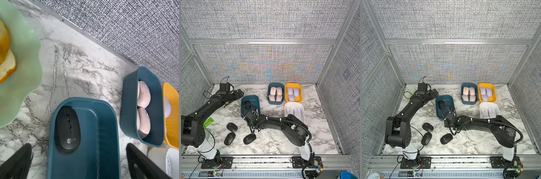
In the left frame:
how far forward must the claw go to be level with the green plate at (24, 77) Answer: 4.8 in.
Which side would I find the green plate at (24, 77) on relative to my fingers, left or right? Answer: Confirmed: left.
